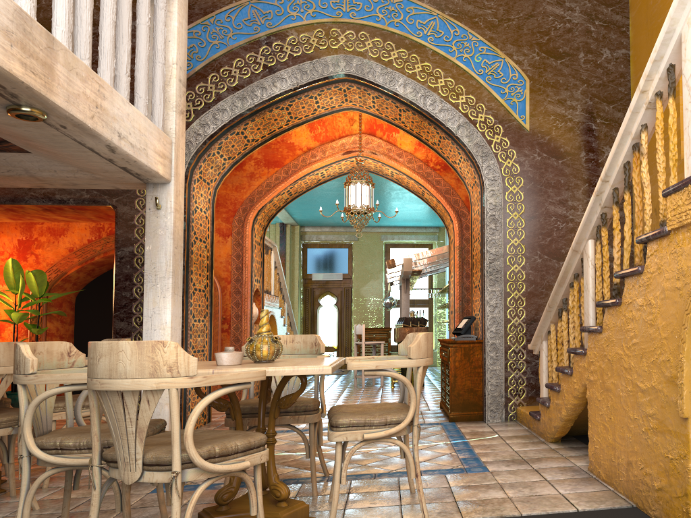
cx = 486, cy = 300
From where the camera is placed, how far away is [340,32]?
7.23 m

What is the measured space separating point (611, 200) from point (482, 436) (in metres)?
3.09

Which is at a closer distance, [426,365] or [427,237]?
[426,365]

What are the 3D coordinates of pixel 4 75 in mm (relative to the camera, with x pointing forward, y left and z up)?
(2774, 2334, 1086)

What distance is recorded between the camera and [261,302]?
35.6 feet

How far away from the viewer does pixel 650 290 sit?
142 inches

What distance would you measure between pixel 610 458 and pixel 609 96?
5.34m

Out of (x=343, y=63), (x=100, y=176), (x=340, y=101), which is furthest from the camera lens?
(x=340, y=101)

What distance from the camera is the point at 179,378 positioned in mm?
2529

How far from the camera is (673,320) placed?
3.30 m

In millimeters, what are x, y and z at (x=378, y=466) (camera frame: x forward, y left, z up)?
(5030, 895, -1455)

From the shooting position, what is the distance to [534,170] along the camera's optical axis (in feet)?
24.8

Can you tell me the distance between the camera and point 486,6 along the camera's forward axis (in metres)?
7.56

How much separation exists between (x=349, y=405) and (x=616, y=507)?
6.36ft

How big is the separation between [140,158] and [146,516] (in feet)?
8.29

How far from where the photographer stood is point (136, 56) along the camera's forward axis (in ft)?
14.3

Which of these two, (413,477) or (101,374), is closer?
(101,374)

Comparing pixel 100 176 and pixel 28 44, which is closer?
pixel 28 44

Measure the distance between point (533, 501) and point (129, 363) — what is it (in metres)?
2.61

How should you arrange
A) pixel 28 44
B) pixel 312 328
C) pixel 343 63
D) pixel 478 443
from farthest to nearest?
pixel 312 328 > pixel 343 63 > pixel 478 443 > pixel 28 44

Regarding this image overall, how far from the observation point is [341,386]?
40.3ft

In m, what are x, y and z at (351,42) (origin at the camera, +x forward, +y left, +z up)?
(7.25, 1.73, 3.26)

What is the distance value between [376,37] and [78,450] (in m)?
6.02
